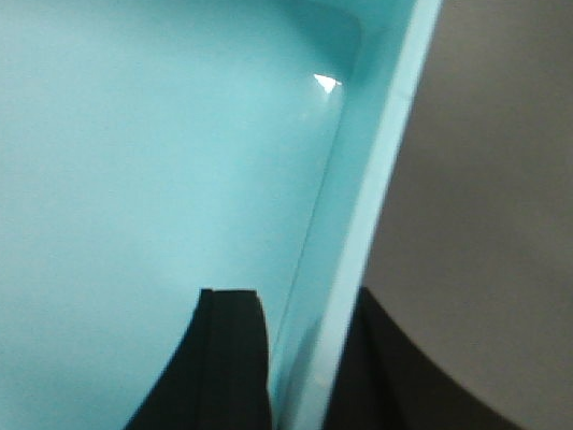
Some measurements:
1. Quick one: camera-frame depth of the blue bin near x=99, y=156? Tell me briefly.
About 6.4 in.
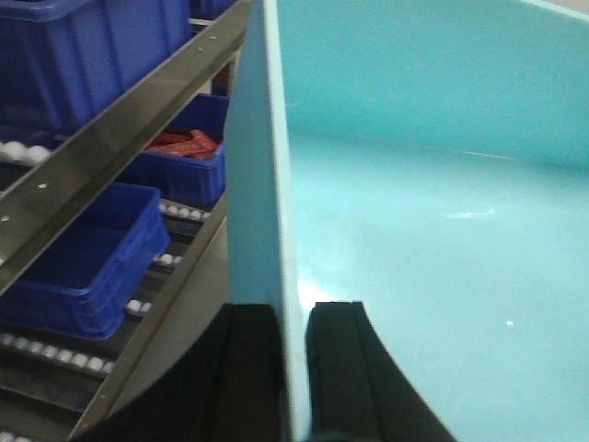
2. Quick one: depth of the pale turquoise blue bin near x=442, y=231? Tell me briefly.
About 9.9 in.
